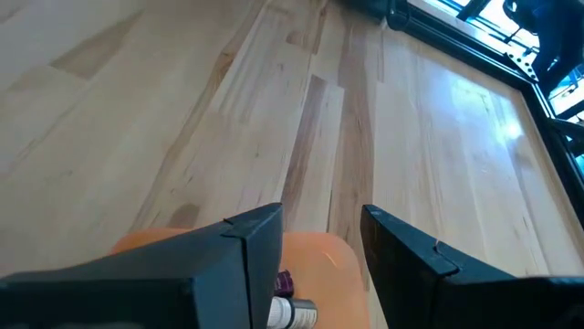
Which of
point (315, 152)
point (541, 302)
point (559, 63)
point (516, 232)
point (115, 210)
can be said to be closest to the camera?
point (541, 302)

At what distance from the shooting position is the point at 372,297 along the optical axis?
231mm

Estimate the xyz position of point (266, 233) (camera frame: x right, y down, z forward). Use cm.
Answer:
(-0.8, 1.9, 8.2)

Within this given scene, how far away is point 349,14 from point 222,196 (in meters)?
0.39

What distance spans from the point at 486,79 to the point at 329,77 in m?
0.35

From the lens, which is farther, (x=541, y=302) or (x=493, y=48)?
(x=493, y=48)

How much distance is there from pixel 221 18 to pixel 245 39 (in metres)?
0.04

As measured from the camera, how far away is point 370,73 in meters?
0.40

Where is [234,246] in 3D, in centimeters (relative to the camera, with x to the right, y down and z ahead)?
(-1.3, 1.7, 6.1)

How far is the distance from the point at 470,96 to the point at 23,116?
550 mm

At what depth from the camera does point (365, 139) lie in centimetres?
32.8

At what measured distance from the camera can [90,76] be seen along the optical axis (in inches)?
9.61

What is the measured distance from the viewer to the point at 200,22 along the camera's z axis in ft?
1.08

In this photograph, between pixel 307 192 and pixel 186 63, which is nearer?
pixel 307 192

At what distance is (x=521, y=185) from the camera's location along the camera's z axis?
1.285ft

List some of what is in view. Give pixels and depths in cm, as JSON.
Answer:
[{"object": "purple-capped bottle", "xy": [285, 280], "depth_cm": 19.7}, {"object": "tray", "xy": [310, 249], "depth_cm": 18.7}]

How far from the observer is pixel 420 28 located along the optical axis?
0.51 metres

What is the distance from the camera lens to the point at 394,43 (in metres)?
0.48
